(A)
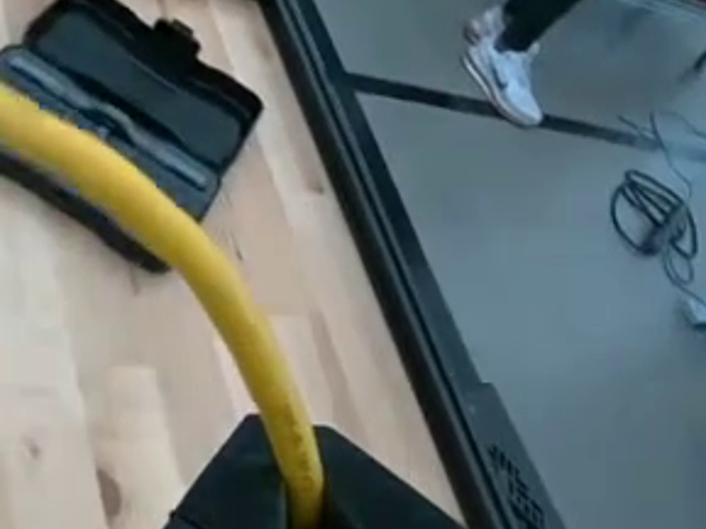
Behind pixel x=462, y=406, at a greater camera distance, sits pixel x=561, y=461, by 1.3 m.
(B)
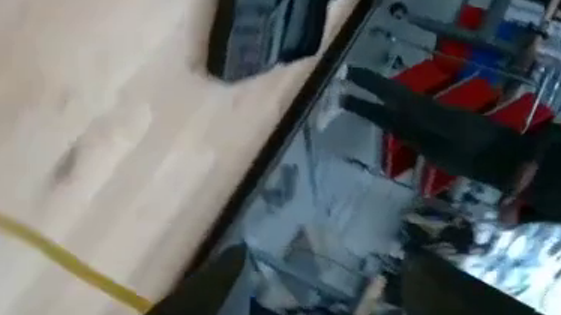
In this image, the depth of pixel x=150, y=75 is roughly 0.3 m.
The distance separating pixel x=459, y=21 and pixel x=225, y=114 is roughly 3.3 m.
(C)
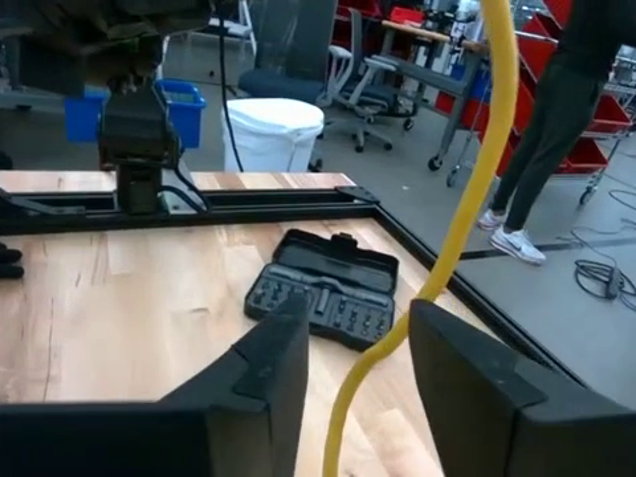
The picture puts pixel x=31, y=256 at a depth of 0.5 m.
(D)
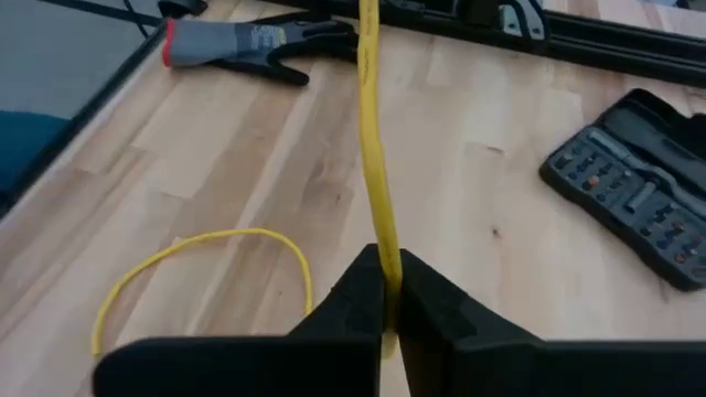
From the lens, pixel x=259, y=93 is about 0.4 m away.
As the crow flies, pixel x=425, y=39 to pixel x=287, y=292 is 0.4 m.
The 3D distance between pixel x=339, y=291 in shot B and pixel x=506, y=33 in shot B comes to 2.0 m.
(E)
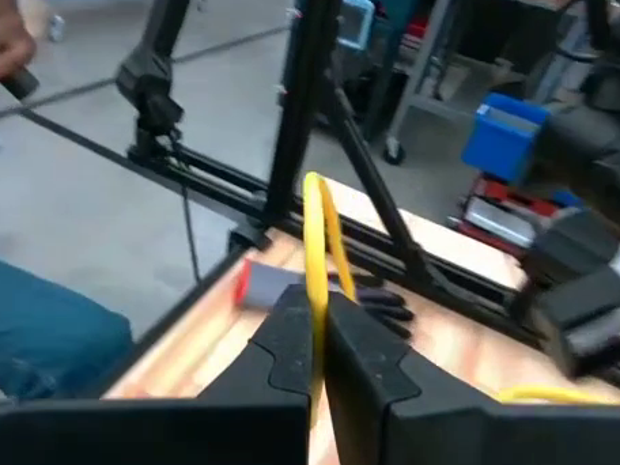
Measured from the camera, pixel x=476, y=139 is 1.9 m away.
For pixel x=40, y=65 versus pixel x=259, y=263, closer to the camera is pixel x=259, y=263.
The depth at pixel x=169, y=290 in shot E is 1.5 m.
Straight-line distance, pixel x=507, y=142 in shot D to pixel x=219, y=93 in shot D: 0.3 m.
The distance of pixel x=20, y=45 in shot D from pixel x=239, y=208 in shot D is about 1.9 m.
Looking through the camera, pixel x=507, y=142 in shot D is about 0.4 m away.
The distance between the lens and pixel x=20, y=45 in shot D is 1.5 m.
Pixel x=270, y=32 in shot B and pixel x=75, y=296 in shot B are 0.3 m apart.
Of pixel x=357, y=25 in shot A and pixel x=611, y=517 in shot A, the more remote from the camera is pixel x=357, y=25 in shot A.
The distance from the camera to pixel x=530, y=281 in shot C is 2.2 m.
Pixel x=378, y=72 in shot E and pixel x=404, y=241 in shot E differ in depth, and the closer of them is pixel x=404, y=241 in shot E.
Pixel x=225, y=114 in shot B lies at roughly 0.4 m from the camera.
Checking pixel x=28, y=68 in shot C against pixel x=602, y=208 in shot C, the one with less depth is pixel x=28, y=68 in shot C.
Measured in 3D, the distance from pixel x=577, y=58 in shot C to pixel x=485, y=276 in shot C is 1.2 m.
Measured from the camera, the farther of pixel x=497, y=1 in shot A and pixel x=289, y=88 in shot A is pixel x=497, y=1 in shot A.
